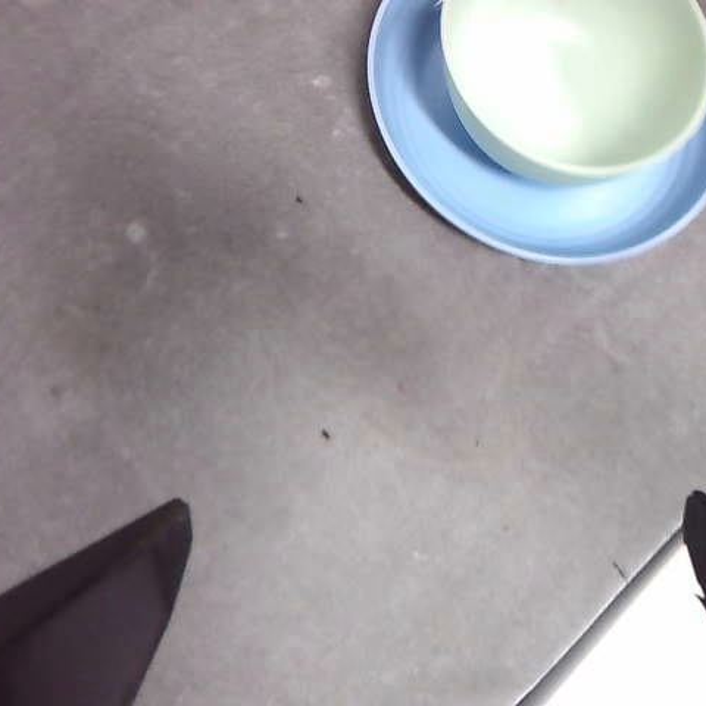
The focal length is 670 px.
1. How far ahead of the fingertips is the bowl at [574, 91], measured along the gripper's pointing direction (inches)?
12.2in forward.
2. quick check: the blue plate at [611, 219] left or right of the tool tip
For the blue plate at [611, 219], it's right.
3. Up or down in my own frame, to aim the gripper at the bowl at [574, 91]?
Move the gripper up.
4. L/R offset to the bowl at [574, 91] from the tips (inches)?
3.0in to the right.
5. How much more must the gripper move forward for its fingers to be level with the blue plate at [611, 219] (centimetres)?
26.6cm in the pointing direction.
